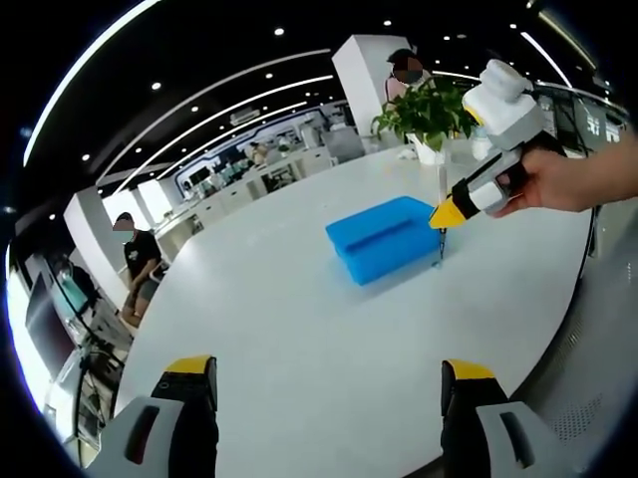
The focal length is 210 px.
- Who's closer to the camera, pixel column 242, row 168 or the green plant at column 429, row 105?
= green plant at column 429, row 105
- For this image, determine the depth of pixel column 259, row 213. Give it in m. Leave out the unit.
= 0.78
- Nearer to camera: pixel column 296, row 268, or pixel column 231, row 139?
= pixel column 296, row 268
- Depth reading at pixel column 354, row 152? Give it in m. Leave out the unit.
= 2.42
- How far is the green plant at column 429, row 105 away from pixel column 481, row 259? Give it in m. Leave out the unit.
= 0.52
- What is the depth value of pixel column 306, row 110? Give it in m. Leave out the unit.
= 4.30
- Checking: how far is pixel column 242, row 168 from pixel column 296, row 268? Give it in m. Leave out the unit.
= 4.76
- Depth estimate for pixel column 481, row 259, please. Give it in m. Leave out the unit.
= 0.25
